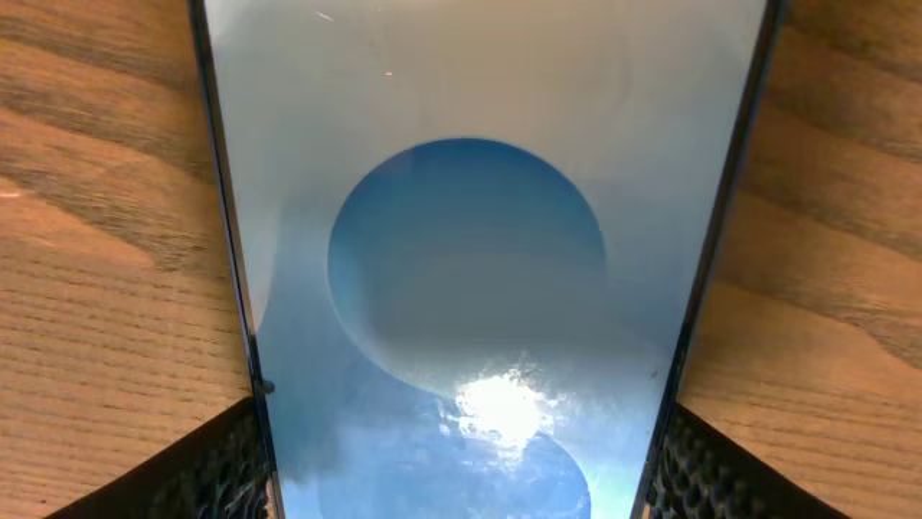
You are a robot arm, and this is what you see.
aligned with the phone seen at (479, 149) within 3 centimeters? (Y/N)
N

